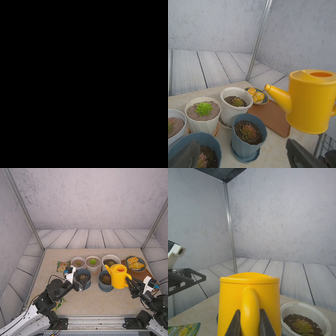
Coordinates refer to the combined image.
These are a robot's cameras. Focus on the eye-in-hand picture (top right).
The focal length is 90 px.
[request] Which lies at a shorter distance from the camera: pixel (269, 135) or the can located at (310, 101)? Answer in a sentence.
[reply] Of pixel (269, 135) and the can located at (310, 101), the lower depth value goes to the can located at (310, 101).
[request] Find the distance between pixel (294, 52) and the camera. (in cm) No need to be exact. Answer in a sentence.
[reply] The distance between the lens and pixel (294, 52) is 72 centimeters.
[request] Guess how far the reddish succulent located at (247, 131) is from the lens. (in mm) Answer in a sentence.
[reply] The distance between the lens and the reddish succulent located at (247, 131) is 359 millimeters.
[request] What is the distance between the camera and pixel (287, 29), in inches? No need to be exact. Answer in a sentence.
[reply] The camera sees pixel (287, 29) at a depth of 29 inches.
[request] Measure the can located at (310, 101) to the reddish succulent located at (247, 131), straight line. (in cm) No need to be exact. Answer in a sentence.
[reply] Going straight from the can located at (310, 101) to the reddish succulent located at (247, 131) covers 25 centimeters.
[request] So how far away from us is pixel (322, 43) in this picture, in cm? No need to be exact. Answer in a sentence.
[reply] Relative to the camera, pixel (322, 43) sits at a depth of 62 centimeters.
